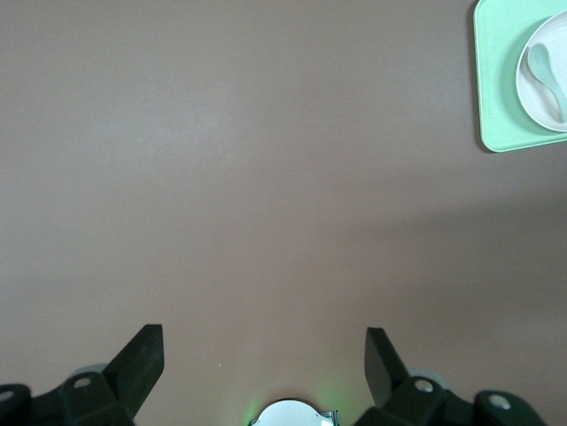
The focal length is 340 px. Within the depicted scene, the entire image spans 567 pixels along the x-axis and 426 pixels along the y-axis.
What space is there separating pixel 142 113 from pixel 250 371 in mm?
556

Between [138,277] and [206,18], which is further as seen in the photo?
[138,277]

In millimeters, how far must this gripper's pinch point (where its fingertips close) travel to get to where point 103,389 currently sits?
77

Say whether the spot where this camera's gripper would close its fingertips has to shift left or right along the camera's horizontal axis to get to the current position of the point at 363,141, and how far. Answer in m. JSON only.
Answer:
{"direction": "right", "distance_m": 0.151}

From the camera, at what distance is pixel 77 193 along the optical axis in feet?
2.146

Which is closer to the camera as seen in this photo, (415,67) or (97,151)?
(415,67)

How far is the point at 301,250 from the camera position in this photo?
26.26 inches

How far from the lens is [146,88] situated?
614mm

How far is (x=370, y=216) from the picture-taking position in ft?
2.137

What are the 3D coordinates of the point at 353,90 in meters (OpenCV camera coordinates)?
(0.120, -0.225, 0.608)

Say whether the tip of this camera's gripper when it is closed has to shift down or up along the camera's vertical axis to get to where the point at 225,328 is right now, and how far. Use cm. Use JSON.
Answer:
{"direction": "down", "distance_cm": 16.7}

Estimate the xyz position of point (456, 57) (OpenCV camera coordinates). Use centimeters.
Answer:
(29.7, -27.8, 59.4)

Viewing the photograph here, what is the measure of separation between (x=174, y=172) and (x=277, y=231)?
0.222 metres

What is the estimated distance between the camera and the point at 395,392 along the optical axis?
0.104 m

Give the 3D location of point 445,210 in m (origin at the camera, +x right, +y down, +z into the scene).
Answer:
(0.300, -0.011, 0.646)

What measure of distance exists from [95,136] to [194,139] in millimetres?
186

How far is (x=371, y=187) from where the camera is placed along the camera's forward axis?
64.1cm

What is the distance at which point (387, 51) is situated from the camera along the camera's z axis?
0.594 metres

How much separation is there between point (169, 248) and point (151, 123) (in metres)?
0.236

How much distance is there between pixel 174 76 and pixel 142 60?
0.064m

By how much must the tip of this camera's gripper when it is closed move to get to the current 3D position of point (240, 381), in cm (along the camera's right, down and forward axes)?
(-8.7, 28.7, 56.3)

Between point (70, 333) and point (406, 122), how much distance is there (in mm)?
791

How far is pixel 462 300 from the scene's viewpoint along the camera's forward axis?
679 mm

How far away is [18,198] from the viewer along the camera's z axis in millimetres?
658

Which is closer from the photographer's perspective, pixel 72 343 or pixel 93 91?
pixel 93 91
